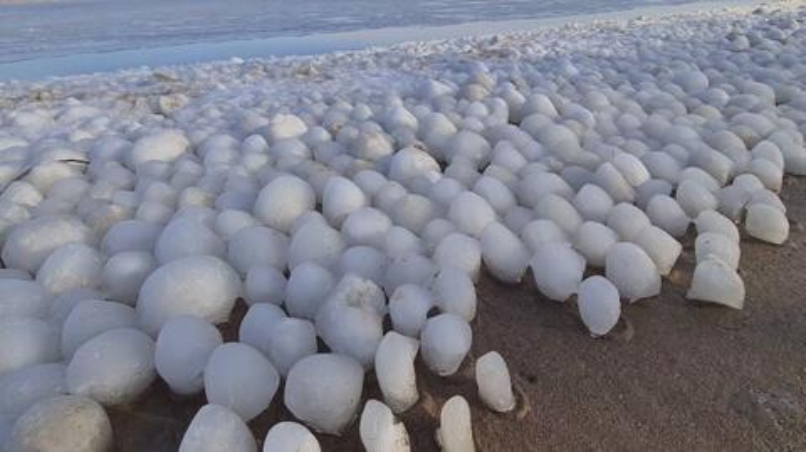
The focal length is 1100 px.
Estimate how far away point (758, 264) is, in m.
1.975
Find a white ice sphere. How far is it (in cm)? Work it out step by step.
Position in the image: (188, 291)
Edges: (136, 306), (239, 278)
Span in the image = sqrt((239 - 136)^2 + (306 - 278)^2) = 107 px
Physical span: about 17.0 cm
Depth = focal length * physical span / span in the image = 1100 * 17.0 / 107 = 174.8 cm
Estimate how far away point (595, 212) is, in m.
2.071
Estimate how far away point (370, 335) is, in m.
1.664
